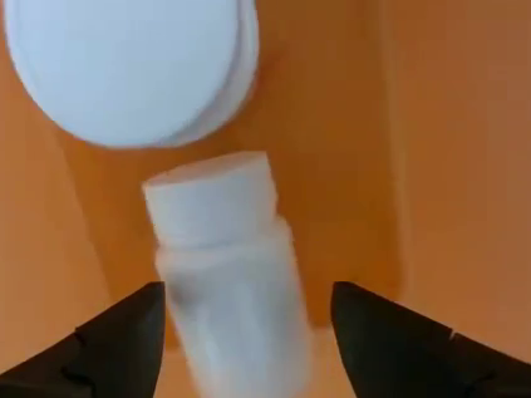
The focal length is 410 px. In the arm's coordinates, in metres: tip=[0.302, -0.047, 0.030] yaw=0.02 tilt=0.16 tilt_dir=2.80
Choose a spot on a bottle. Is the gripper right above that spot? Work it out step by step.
Bottle: pixel (231, 313)
Spot straight below the gripper: (246, 297)
Error right in the image ≈ -0.004 m
Error up in the image ≈ 0.000 m
Image right, in the arm's axes = (cos(yaw), sin(yaw)) = (cos(0.02), sin(0.02)) = (1.000, 0.020)
Image up, in the arm's axes = (-sin(yaw), cos(yaw)) = (-0.020, 1.000)
Move = error right · image right + error up · image up = -0.004 · (1.000, 0.020) + 0.000 · (-0.020, 1.000) = (-0.004, 0.000) m
New position = tip + move = (0.302, -0.047) + (-0.004, 0.000) = (0.298, -0.047) m
Length of the move = √((-0.004)² + 0.000²) = 0.004 m
Lined up (within 0.02 m)? 0.004 < 0.02, so yes
